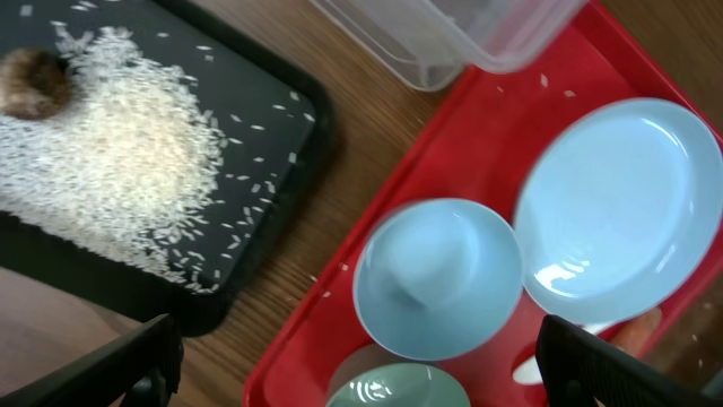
Q: From the point of view of a person staring straight into this camera, is the black tray @ [38, 254] toward their left or right?
A: Right.
Q: Rotate the picture 90 degrees anticlockwise: which edge, bottom or top, is the black tray @ [38, 254] now closer to?
A: Bottom.
